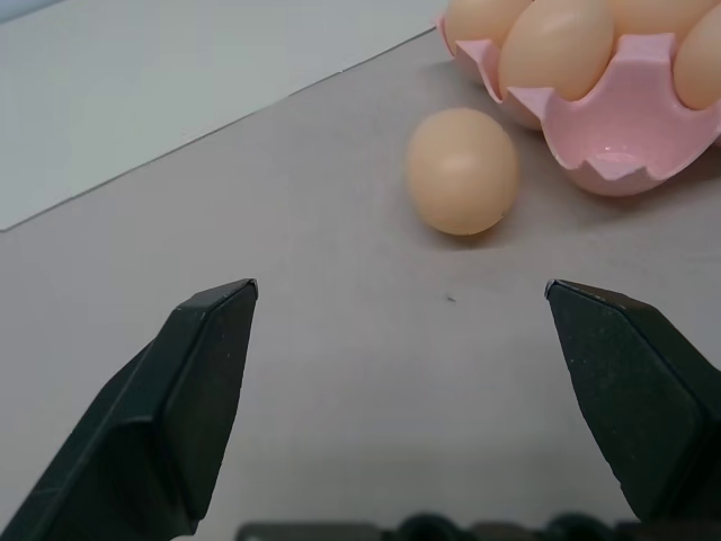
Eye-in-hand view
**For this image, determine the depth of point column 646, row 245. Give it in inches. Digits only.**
5.5

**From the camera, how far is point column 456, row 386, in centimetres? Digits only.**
12.1

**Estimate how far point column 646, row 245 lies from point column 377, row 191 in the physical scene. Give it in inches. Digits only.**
3.8

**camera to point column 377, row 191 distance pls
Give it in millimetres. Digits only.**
180

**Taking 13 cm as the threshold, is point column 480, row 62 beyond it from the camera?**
yes

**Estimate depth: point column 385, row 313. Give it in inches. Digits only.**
5.6

